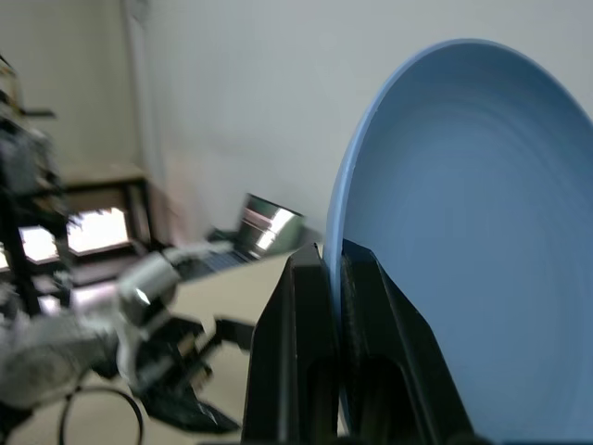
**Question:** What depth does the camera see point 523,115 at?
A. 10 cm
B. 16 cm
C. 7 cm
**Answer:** B. 16 cm

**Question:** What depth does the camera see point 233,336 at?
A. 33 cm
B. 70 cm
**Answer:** A. 33 cm

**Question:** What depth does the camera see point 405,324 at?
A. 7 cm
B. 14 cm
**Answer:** A. 7 cm

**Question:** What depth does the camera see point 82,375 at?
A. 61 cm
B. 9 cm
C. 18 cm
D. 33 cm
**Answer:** D. 33 cm

